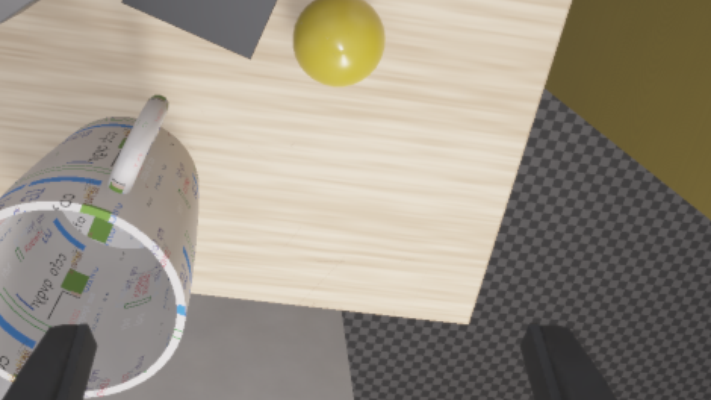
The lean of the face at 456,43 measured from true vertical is 90 deg.
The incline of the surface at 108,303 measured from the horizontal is 86 deg.
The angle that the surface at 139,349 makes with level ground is 88 deg.
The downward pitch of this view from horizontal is 61 deg.
